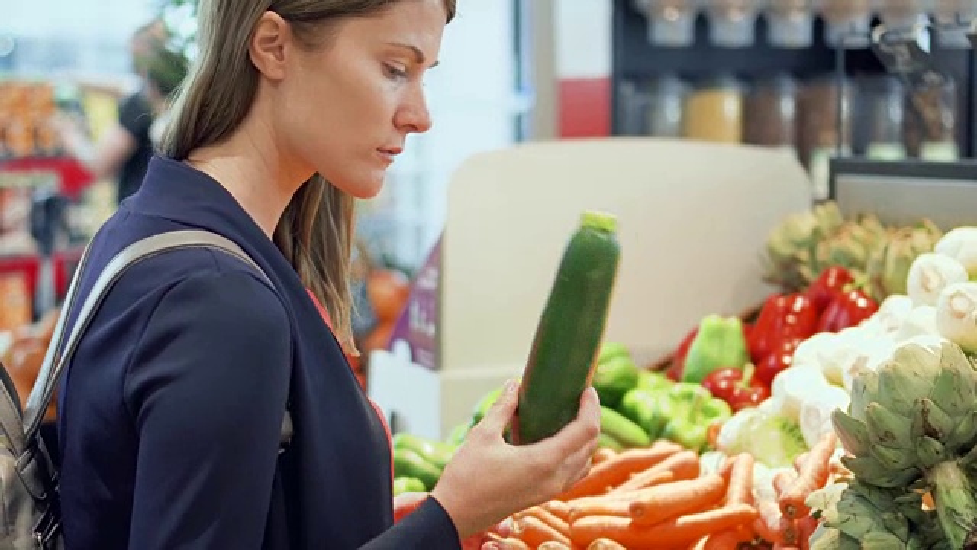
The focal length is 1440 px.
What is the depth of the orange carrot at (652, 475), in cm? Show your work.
Opposite edges: (611, 490), (700, 472)
Physical span: about 15.4 cm
Apparent span = sqrt((700 - 611)^2 + (490 - 472)^2) = 91 px
Depth = focal length * physical span / apparent span = 1440 * 15.4 / 91 = 243.7 cm
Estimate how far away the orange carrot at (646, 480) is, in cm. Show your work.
Opposite edges: (610, 492), (673, 478)
Physical span: about 11.0 cm
Apparent span = sqrt((673 - 610)^2 + (492 - 478)^2) = 65 px
Depth = focal length * physical span / apparent span = 1440 * 11.0 / 65 = 243.7 cm
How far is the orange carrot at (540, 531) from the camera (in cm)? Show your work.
Opposite edges: (518, 517), (571, 548)
Physical span: about 9.5 cm
Apparent span = sqrt((571 - 518)^2 + (548 - 517)^2) = 61 px
Depth = focal length * physical span / apparent span = 1440 * 9.5 / 61 = 224.3 cm
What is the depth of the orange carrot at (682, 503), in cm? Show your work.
Opposite edges: (628, 514), (725, 483)
Physical span: about 15.8 cm
Apparent span = sqrt((725 - 628)^2 + (514 - 483)^2) = 102 px
Depth = focal length * physical span / apparent span = 1440 * 15.8 / 102 = 223.1 cm
